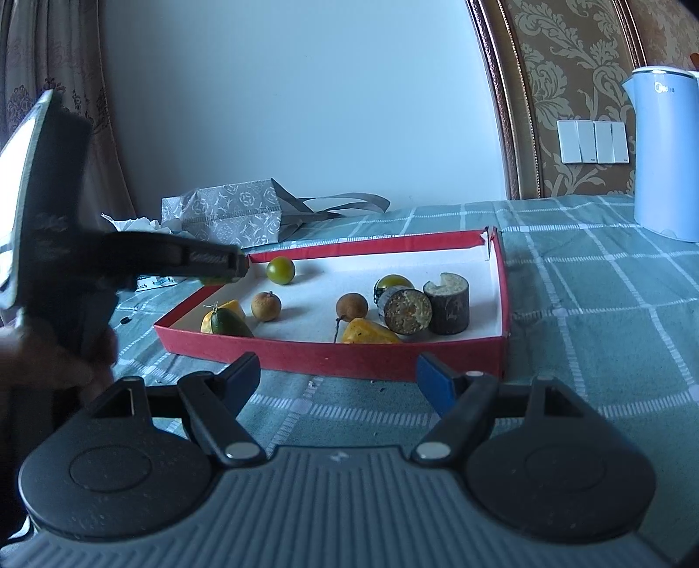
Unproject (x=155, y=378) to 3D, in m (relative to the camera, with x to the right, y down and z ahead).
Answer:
(-0.173, 0.095, 0.265)

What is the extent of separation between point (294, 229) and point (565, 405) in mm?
581

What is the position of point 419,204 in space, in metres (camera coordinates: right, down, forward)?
(0.200, -0.179, 0.760)

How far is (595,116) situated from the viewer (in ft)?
1.47

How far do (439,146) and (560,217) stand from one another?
373 millimetres

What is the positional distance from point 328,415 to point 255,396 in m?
0.06

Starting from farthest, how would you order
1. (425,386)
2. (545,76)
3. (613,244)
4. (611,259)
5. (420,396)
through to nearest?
(545,76) > (613,244) > (611,259) > (420,396) > (425,386)

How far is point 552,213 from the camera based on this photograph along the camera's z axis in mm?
416

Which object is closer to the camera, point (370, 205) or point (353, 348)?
point (353, 348)

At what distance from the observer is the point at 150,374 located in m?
0.27

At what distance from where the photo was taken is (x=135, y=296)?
52.1cm

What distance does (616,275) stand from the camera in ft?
0.77

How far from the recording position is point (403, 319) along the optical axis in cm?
22.9

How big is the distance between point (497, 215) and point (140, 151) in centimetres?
117.0

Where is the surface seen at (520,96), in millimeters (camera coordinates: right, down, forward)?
(363, -359, 494)

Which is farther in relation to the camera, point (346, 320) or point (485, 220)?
point (485, 220)

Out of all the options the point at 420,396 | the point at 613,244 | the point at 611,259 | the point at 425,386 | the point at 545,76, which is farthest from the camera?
the point at 545,76

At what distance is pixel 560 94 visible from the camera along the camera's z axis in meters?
0.46

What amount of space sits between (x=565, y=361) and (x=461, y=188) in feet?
2.02

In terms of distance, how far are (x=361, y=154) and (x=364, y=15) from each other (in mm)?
368

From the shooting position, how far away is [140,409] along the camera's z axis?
6.5 cm

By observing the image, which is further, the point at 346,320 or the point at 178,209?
the point at 178,209

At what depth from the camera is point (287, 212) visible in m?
0.59
